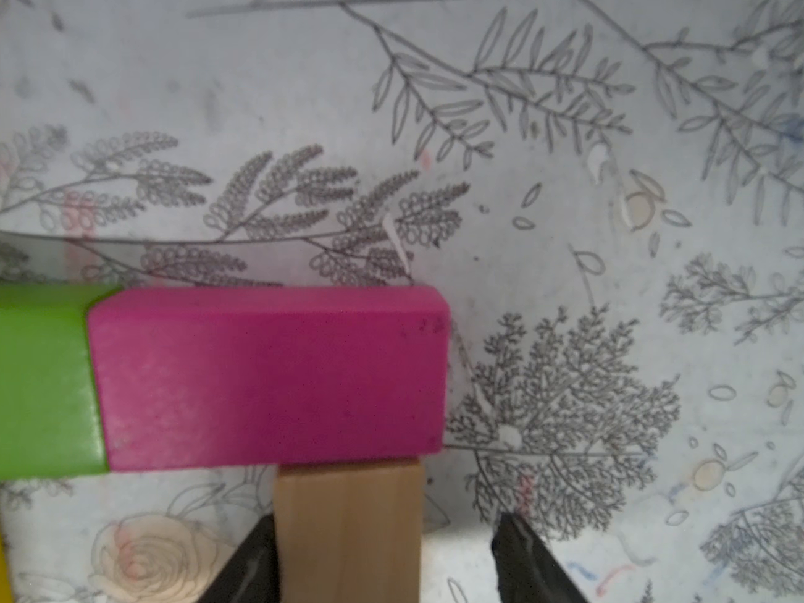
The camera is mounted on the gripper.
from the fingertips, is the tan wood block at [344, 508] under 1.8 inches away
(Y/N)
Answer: Y
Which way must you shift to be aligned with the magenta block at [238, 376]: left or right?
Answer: left
